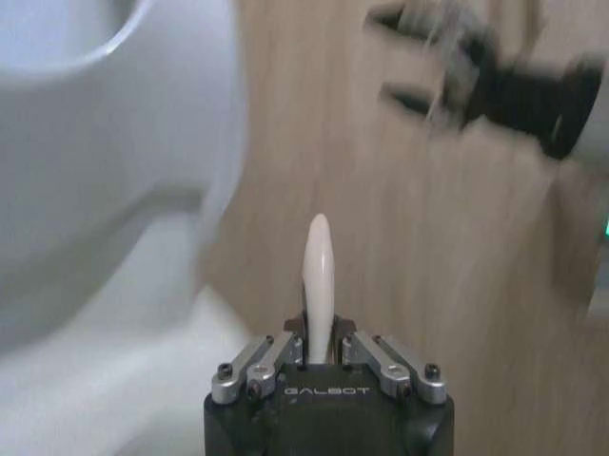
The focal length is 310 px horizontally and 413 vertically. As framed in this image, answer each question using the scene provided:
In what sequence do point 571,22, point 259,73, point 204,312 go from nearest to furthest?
point 204,312 < point 571,22 < point 259,73

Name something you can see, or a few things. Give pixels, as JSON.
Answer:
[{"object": "stick", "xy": [317, 275]}]

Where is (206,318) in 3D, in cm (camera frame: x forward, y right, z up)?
(26.2, -8.7, -5.5)

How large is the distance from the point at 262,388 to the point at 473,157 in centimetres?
46.9

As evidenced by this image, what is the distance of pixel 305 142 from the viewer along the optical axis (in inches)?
22.05

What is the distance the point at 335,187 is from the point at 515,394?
37.6cm

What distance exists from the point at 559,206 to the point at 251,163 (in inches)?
19.86

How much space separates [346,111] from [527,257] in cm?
33.2

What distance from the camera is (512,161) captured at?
1.511ft

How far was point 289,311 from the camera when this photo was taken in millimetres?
587

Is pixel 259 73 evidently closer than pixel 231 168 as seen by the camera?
No

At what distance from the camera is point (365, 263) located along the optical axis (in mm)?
535

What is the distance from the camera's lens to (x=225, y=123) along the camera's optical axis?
9.95 inches

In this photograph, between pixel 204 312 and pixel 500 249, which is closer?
pixel 204 312

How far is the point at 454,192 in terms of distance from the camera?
48.7 cm

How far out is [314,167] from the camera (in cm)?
55.7

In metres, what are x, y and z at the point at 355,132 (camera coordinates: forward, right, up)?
(0.532, 0.080, 0.132)

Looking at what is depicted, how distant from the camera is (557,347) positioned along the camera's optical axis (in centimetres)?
45.1
